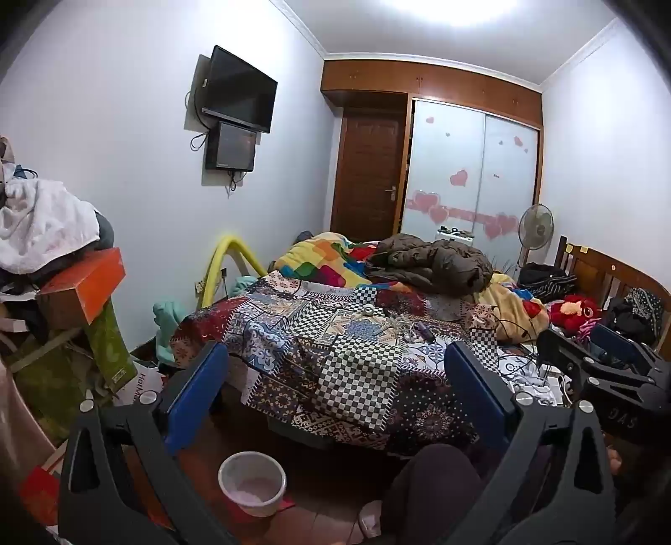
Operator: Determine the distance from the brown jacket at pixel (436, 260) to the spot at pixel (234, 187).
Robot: 135.2 cm.
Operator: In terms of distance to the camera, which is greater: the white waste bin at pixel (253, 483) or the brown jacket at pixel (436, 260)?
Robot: The brown jacket.
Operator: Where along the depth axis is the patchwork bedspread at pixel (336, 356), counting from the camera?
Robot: 65.5 cm.
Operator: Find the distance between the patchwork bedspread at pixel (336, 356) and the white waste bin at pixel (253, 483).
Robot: 52.3 cm.
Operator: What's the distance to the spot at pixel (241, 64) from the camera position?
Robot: 111.5 cm.
